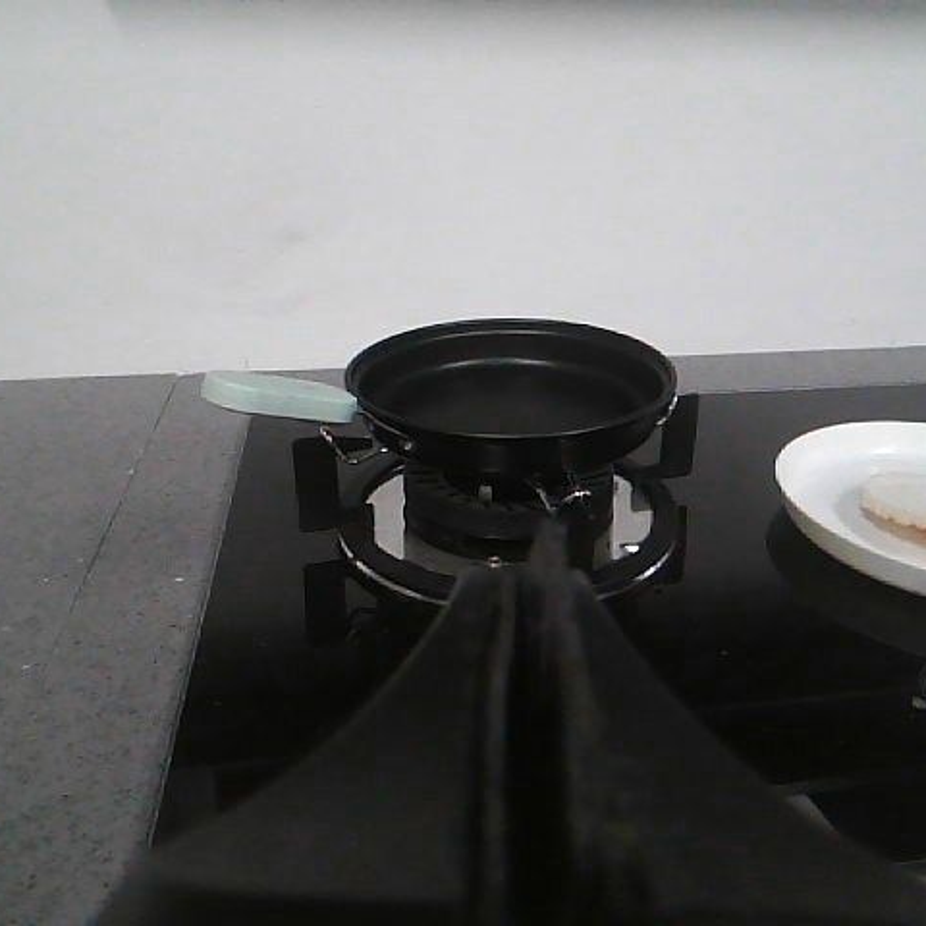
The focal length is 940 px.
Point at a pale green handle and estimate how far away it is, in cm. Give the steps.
Pixel: (257, 394)
Opposite edges: (201, 385), (356, 408)
Span in the image = √((356 − 201)² + (408 − 385)²) = 157 px
Actual span ≈ 6.4 cm
Distance = focal length × actual span ÷ span in the image = 940 × 6.4 ÷ 157 = 38.3 cm
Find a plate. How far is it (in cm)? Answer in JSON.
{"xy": [824, 467], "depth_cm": 55.2}
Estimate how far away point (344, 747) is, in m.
0.077
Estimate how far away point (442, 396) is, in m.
0.520
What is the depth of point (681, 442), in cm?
52.6
